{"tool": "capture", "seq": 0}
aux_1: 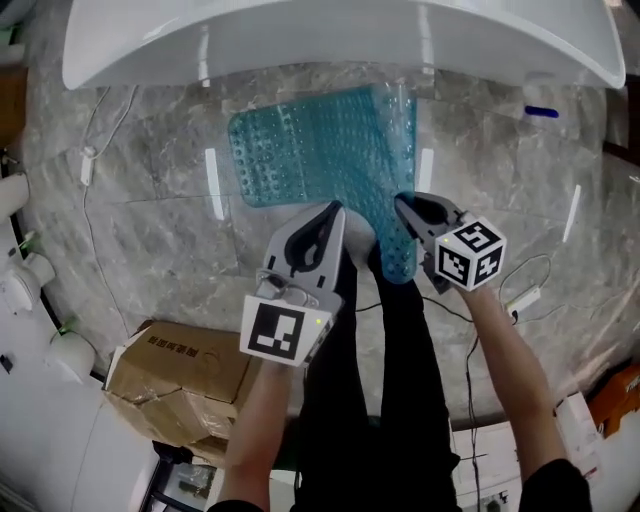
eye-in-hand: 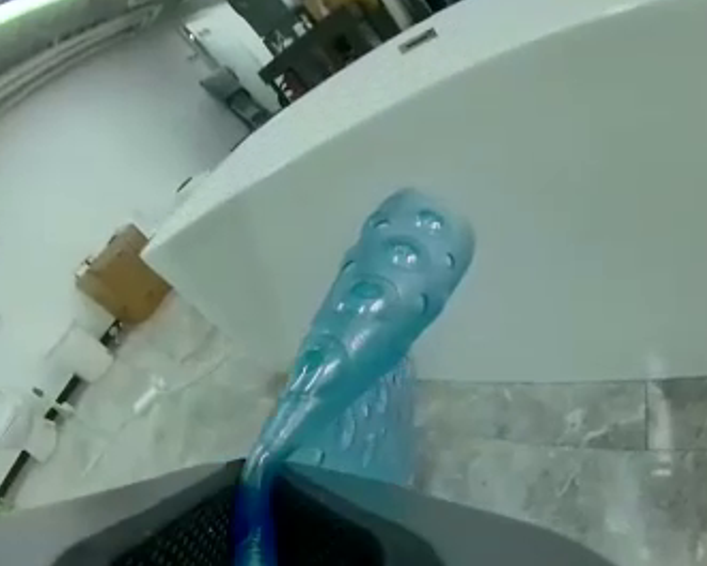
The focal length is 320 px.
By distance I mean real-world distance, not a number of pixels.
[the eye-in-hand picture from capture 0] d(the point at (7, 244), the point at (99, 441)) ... 2.2 m
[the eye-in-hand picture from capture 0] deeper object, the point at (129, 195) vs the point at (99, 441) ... the point at (129, 195)
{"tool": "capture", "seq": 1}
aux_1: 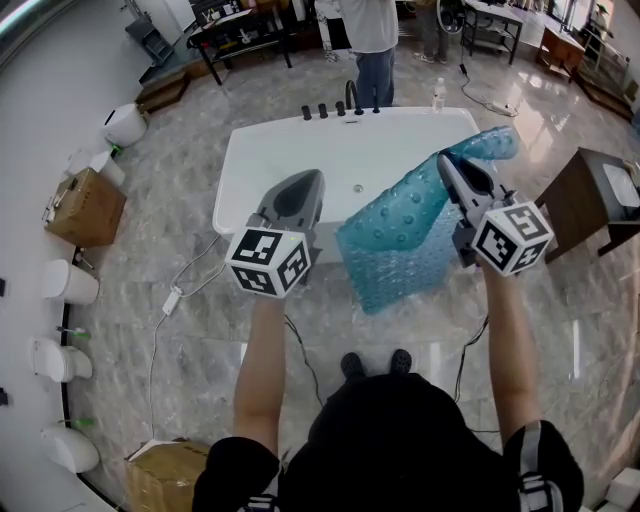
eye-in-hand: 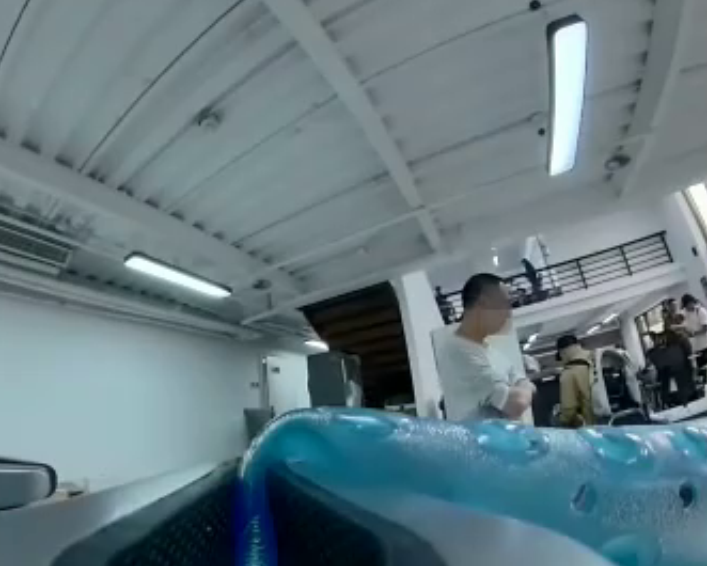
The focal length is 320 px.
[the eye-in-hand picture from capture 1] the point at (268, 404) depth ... 4.9 m
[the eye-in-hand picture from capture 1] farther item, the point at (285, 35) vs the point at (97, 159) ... the point at (97, 159)
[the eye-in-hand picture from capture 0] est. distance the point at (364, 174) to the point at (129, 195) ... 3.6 m
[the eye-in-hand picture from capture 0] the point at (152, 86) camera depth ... 3.2 m
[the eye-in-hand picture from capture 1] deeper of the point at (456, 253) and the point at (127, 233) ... the point at (456, 253)
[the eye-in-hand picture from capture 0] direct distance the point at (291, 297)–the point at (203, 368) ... 0.9 m
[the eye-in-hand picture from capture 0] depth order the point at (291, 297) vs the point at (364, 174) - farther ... the point at (291, 297)
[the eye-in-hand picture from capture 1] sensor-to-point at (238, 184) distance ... 2.1 m
